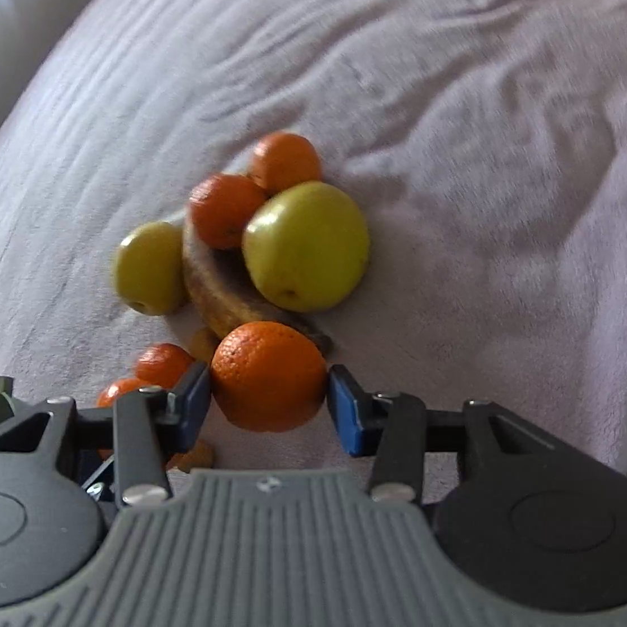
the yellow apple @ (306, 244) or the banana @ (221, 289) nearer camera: yellow apple
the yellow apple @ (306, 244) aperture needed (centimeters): 6.5
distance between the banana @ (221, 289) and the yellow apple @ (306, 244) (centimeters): 7.1
